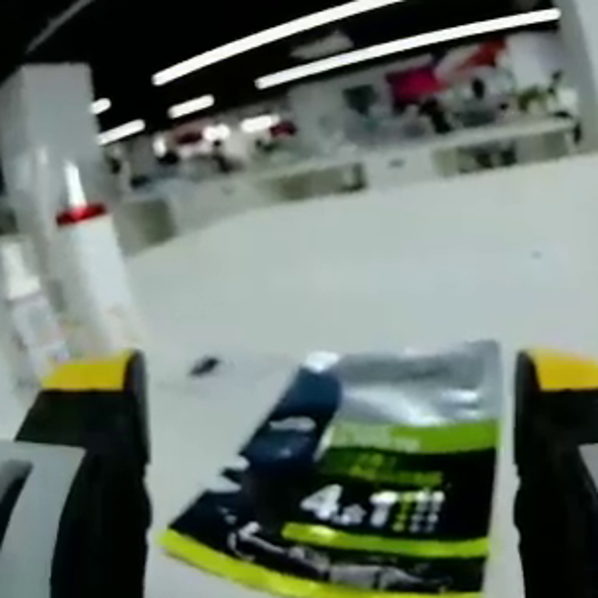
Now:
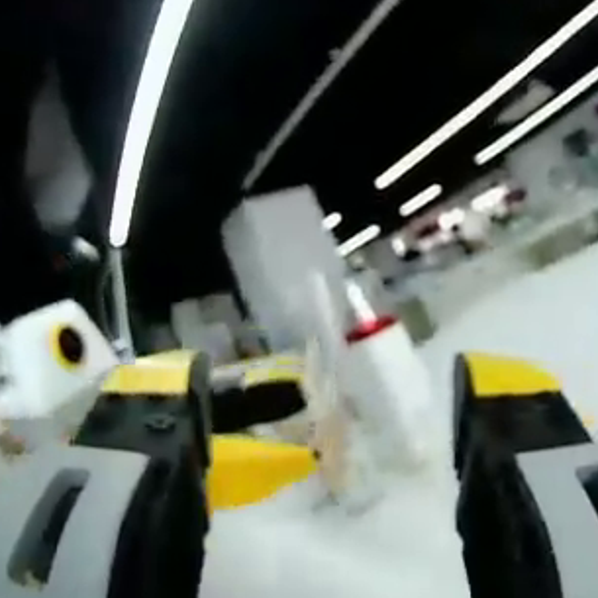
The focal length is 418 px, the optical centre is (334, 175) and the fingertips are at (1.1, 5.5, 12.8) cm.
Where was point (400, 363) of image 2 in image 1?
[103, 255]
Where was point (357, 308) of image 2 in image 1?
[71, 191]
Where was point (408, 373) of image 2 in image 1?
[109, 267]
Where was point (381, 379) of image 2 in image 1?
[83, 268]
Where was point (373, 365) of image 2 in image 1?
[78, 253]
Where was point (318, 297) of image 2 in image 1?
[40, 171]
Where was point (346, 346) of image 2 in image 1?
[56, 228]
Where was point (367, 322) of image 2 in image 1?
[77, 207]
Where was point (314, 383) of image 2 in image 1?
[23, 261]
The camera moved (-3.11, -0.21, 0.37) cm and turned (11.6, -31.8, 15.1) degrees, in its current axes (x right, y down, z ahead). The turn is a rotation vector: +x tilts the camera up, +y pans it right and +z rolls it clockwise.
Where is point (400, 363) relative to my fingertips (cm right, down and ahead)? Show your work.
Match in image 1: (103, 255)
Lens distortion: too large to triangulate
Depth: about 29.0 cm
Right of the camera: about 5.0 cm
Down from the camera: about 14.2 cm
From the fingertips = (right, down, depth) - fingertips = (5.0, 14.2, 29.0) - (1.1, 5.5, 12.8) = (3.9, 8.7, 16.2) cm
Between the fingers? no
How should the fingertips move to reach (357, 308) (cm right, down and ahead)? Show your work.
Match in image 1: (71, 191)
Lens distortion: too large to triangulate
Depth: about 31.0 cm
Right of the camera: about 1.8 cm
Down from the camera: about 10.3 cm
From the fingertips = (right, down, depth) - fingertips = (1.8, 10.3, 31.0) - (1.1, 5.5, 12.8) = (0.7, 4.8, 18.2) cm
Between the fingers? no
